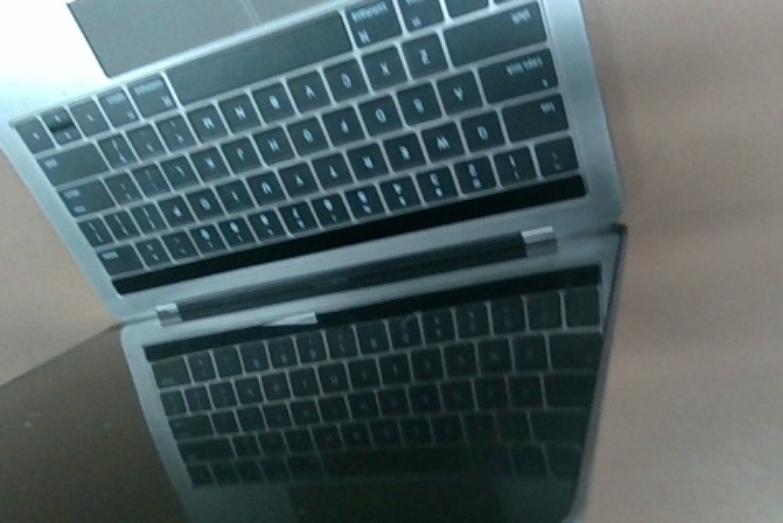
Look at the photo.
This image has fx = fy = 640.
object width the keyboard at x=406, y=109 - 102 mm
